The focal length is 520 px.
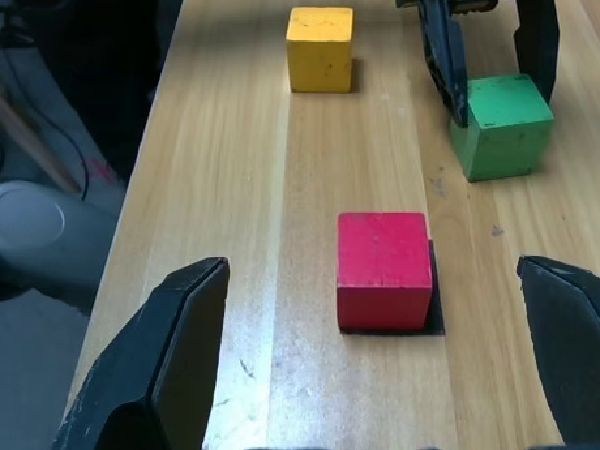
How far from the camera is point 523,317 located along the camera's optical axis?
9.27 inches

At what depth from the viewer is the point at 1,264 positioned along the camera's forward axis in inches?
16.98

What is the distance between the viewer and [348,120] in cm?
32.5

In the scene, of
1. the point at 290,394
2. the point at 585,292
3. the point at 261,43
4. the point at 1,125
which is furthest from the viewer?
the point at 1,125

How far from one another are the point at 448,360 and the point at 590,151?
0.541 ft

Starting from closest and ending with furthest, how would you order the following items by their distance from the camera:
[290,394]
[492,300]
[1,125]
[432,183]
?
[290,394] → [492,300] → [432,183] → [1,125]

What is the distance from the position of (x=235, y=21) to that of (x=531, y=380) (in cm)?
32.3

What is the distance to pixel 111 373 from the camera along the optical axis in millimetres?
82

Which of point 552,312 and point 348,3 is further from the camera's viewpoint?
point 348,3

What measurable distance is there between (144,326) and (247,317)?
6.14 inches

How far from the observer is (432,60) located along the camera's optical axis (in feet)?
0.954

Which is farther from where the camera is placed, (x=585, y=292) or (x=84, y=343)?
(x=84, y=343)

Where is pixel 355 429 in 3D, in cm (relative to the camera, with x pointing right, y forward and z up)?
(2.3, 20.9, -8.6)

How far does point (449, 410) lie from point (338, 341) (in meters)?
0.057

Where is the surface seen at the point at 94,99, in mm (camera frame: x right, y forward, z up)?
(-427, 1099, 260)

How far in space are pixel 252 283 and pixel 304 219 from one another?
47 millimetres

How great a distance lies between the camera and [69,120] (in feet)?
5.041

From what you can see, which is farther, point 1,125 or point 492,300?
point 1,125

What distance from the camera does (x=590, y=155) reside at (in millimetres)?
295

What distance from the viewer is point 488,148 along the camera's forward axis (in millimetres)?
273

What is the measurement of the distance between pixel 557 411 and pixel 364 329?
143mm

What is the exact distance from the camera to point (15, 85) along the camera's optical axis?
64.80 inches

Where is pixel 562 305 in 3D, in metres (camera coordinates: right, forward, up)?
(0.051, 0.097, -0.016)
